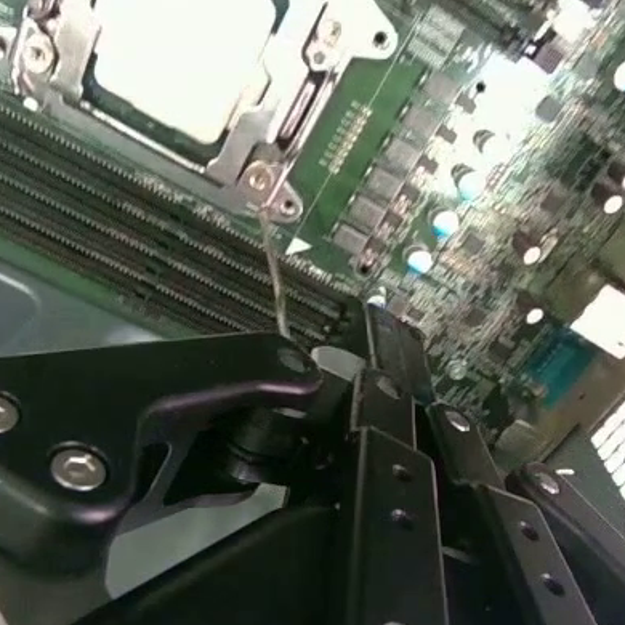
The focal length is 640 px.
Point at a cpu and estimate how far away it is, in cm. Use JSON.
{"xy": [175, 60], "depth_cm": 17.9}
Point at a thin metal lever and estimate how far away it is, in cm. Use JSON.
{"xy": [270, 254], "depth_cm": 21.6}
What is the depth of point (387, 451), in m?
0.096
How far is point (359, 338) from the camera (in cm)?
15.1
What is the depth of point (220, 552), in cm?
7.5
